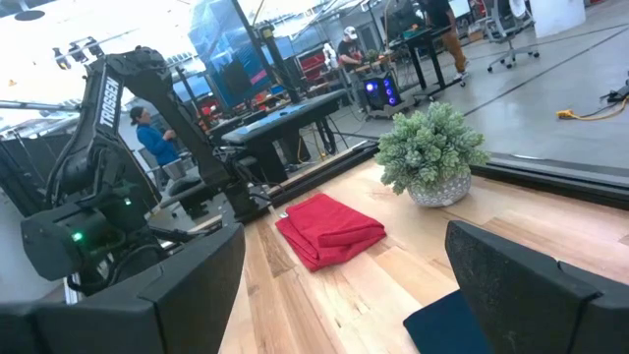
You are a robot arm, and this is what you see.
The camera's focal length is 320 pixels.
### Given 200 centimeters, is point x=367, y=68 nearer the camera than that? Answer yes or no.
no

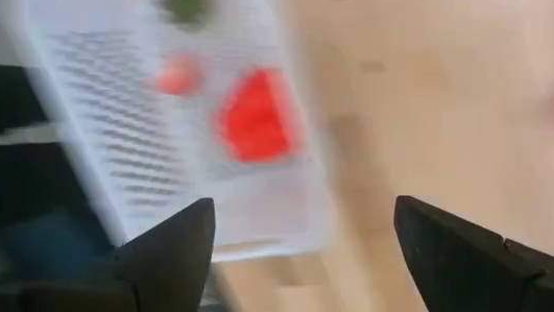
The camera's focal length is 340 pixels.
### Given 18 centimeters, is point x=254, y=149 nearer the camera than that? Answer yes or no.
no

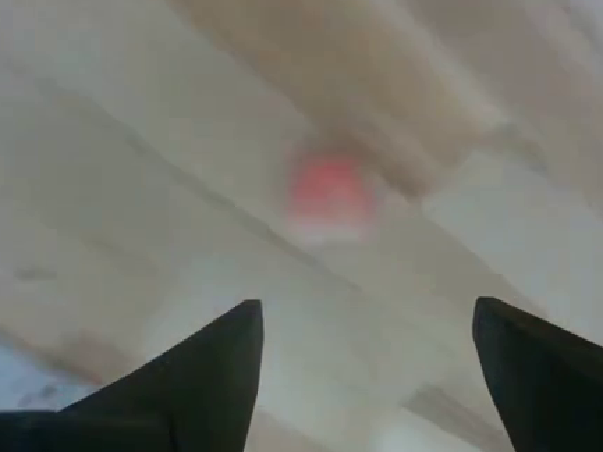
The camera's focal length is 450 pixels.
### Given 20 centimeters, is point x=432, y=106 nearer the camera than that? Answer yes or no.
yes

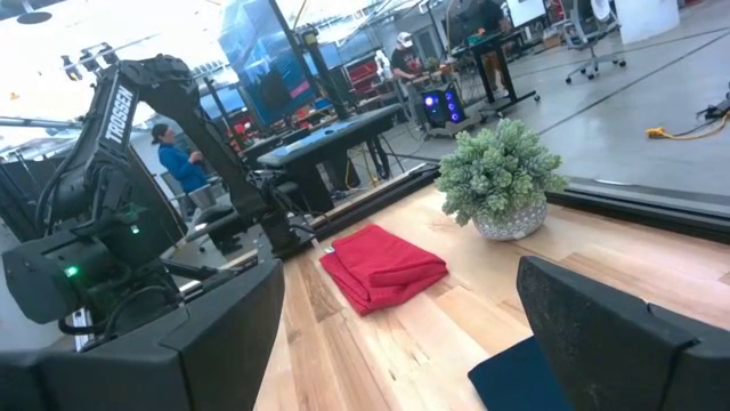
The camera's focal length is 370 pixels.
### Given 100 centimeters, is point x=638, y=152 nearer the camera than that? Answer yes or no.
no

